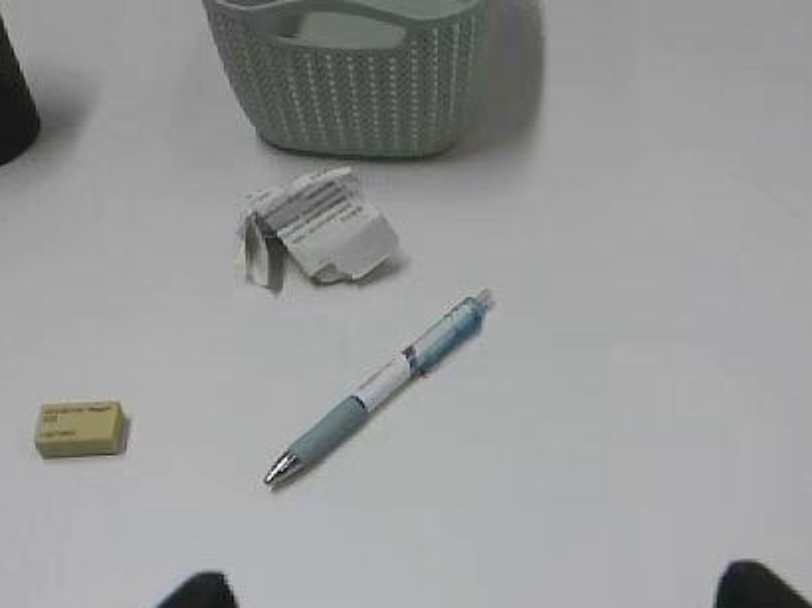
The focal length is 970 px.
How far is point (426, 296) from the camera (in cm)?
47.0
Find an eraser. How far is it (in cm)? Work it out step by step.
Location: (72, 430)
Edge pixels: (79, 403), (82, 454)
Span in pixels = √((82 − 79)² + (454 − 403)²) = 51 px
Real span ≈ 2.2 cm
Distance = focal length × real span / span in pixels = 970 × 2.2 / 51 = 41.8 cm
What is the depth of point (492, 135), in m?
0.550
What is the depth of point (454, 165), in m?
0.533
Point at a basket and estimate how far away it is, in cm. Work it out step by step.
Location: (335, 78)
Edge pixels: (230, 79), (480, 79)
Span in pixels = 480 − 230 = 250 px
Real span ≈ 12.7 cm
Distance = focal length × real span / span in pixels = 970 × 12.7 / 250 = 49.3 cm
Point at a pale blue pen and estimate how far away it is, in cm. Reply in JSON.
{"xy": [462, 321], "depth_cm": 45.0}
